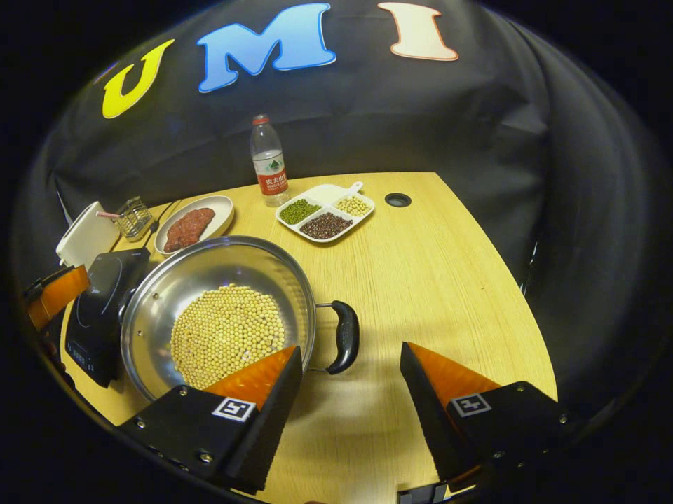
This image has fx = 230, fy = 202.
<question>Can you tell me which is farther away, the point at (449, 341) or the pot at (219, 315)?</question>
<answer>The pot at (219, 315), it's more distant.</answer>
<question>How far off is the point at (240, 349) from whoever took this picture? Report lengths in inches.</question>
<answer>About 9.5 in from the camera.</answer>
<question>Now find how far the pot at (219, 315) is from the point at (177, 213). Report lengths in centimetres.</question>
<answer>Straight line: 35.8 cm.</answer>
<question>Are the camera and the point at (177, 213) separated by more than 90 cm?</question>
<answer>No</answer>
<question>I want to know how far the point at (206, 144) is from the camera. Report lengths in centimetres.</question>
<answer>It's about 47.2 cm away.</answer>
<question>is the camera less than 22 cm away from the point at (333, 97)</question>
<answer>No</answer>
